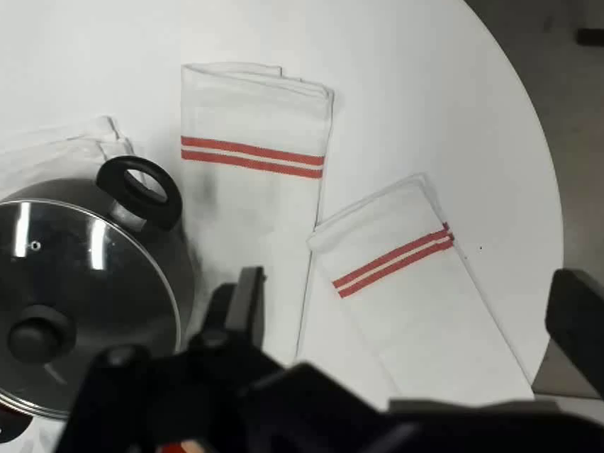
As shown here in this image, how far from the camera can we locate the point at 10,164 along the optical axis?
0.56 meters

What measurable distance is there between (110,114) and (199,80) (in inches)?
4.05

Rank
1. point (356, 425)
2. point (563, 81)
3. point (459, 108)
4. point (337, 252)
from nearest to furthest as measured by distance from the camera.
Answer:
point (356, 425), point (459, 108), point (337, 252), point (563, 81)

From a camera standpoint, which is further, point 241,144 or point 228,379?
point 241,144

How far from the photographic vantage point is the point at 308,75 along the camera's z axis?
520 millimetres

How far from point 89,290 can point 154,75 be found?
0.22m

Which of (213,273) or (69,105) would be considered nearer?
(69,105)

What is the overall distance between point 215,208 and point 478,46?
31.6cm

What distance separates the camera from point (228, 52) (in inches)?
20.29

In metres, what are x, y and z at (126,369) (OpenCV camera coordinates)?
(-0.034, 0.028, 0.102)

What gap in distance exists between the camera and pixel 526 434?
9.0 cm

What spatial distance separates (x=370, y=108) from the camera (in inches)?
20.86

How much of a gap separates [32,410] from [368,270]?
38.6 centimetres

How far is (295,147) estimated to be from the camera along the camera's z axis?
54.4 centimetres

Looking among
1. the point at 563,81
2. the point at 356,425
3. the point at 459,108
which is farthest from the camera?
the point at 563,81

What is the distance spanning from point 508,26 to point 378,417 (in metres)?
1.33

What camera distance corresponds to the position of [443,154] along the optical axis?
0.54 metres

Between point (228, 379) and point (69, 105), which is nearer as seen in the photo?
point (228, 379)

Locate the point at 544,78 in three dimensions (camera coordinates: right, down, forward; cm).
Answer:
(58.9, -36.1, 125.9)

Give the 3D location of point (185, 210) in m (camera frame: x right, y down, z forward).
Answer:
(-0.129, -0.018, 0.576)

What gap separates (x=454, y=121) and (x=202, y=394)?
0.48m

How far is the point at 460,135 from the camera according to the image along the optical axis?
536 millimetres

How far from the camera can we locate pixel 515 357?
2.056 ft
